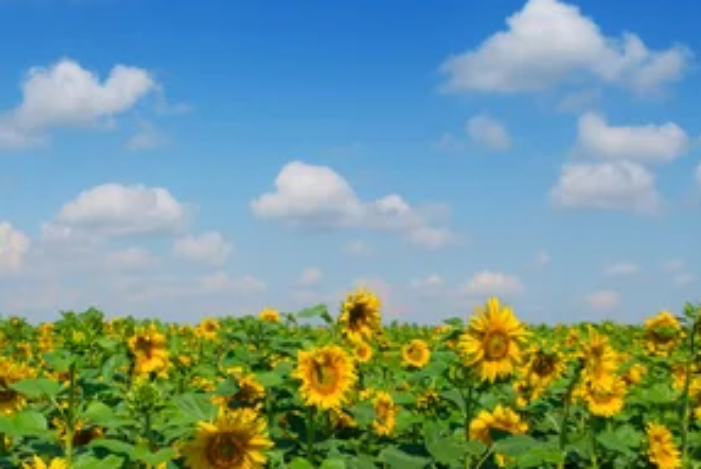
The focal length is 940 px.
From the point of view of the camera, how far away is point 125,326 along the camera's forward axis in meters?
6.76

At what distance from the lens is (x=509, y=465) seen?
7.32m

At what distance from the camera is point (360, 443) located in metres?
6.92

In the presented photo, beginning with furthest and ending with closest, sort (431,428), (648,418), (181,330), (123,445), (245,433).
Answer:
(181,330)
(648,418)
(431,428)
(245,433)
(123,445)

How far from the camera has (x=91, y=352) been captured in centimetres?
587

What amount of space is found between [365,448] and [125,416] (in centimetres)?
271

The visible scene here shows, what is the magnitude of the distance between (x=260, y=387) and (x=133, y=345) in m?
1.49

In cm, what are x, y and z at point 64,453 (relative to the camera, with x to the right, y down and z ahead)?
(-149, 115, 479)

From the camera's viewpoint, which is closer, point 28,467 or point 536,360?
point 28,467

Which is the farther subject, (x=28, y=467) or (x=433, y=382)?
(x=433, y=382)

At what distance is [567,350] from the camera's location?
455 inches

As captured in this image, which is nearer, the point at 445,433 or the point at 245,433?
the point at 245,433

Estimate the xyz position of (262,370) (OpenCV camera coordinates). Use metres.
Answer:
(-0.64, 0.98, 6.77)

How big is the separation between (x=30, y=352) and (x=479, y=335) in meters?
5.42

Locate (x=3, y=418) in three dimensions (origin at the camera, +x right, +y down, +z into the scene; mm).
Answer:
(-1623, 872, 4250)

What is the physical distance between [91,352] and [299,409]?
5.35ft

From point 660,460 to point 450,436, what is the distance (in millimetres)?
3021

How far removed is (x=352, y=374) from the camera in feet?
21.4

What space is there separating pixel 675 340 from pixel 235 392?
569 cm

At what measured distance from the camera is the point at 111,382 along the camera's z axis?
5.82 metres

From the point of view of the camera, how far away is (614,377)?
9.28 metres

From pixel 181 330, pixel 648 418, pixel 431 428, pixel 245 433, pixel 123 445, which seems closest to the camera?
pixel 123 445

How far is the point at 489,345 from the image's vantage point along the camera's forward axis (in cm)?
683
